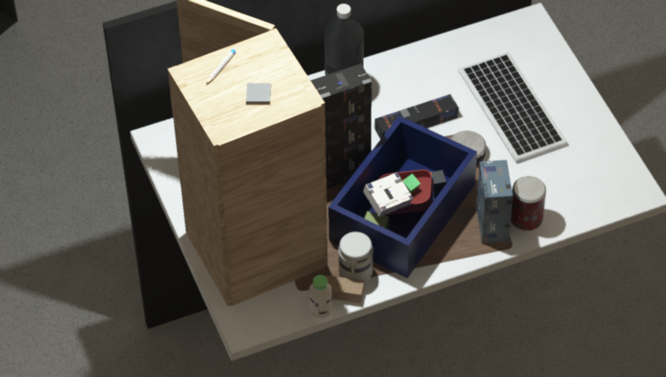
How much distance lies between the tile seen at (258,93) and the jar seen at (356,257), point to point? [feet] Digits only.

1.6

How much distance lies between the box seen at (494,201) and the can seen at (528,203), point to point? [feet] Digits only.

0.3

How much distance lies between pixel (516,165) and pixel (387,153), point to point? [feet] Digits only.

1.0

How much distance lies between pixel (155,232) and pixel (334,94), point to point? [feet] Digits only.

3.1

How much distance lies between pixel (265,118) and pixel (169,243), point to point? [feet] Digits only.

4.1

